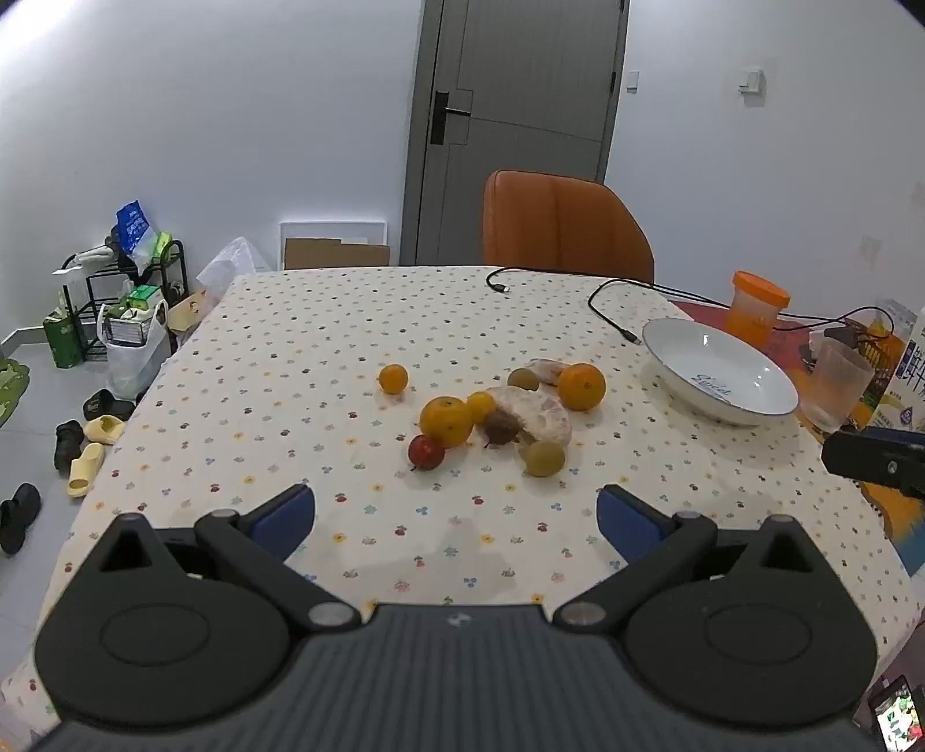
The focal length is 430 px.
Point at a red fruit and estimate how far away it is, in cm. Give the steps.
Pixel: (426, 452)
Edges: (409, 445), (439, 464)
Size in the image = √((439 - 409)² + (464 - 445)²) = 36 px
Physical size ≈ 2.5 cm
Depth = focal length × physical size / size in the image = 430 × 2.5 / 36 = 29.9 cm
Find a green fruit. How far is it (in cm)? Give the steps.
Pixel: (543, 458)
Edges: (543, 441), (543, 477)
Size in the image = 477 - 441 = 36 px
Physical size ≈ 2.5 cm
Depth = focal length × physical size / size in the image = 430 × 2.5 / 36 = 29.9 cm
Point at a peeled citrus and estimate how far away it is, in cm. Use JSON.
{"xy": [534, 414], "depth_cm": 33.4}
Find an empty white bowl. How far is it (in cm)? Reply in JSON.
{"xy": [718, 379], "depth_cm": 45.3}
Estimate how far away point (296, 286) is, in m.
0.550
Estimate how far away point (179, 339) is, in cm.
149.4
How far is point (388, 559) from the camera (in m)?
0.232
